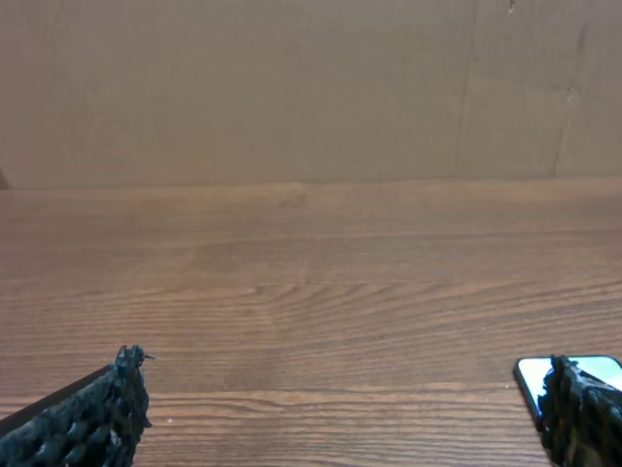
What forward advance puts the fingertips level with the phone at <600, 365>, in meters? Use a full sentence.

The forward distance from the fingertips along the approach axis to the phone at <600, 365> is 0.160 meters.

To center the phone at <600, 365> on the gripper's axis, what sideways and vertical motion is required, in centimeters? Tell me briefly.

Shift 18.2 centimeters to the right and 14.6 centimeters down.

